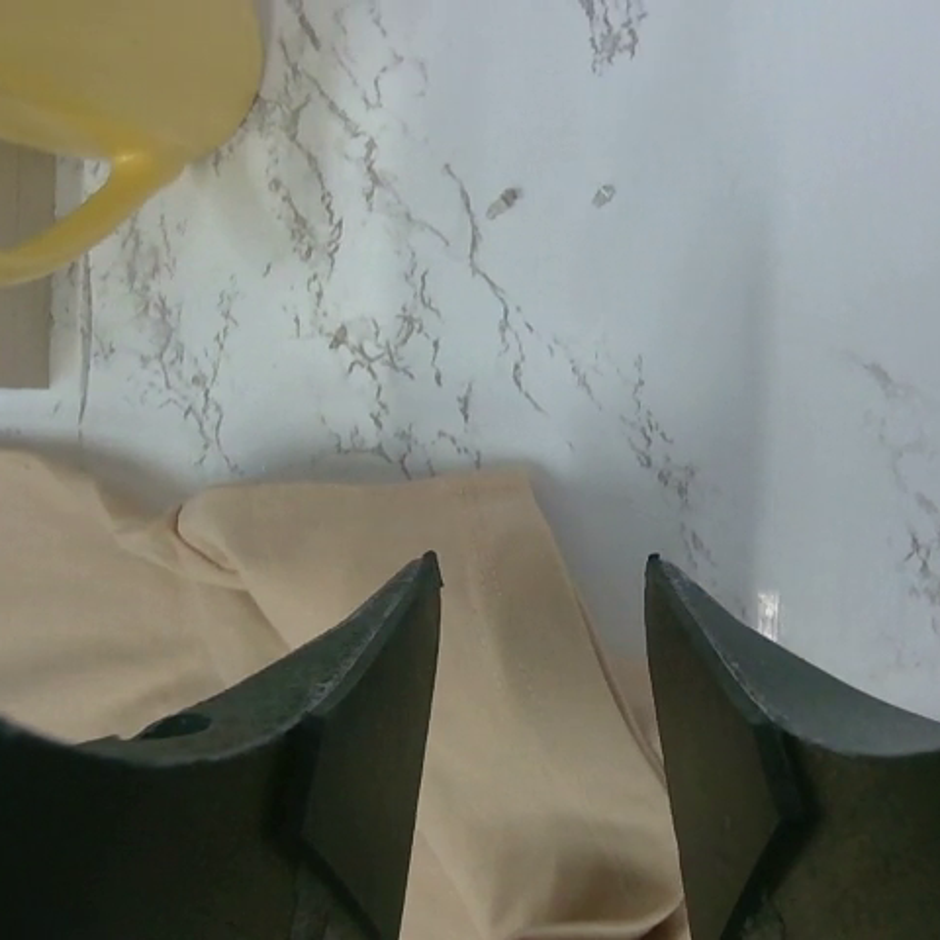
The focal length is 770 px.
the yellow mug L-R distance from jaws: left: 89 mm
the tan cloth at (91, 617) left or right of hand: left
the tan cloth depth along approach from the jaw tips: 33 mm
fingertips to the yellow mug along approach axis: 94 mm
